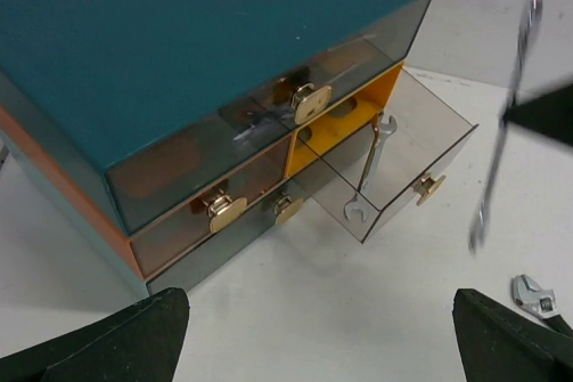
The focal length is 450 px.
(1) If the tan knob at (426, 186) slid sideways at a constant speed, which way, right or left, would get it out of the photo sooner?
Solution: Right
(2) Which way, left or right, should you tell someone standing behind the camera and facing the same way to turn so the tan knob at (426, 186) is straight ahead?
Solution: Right
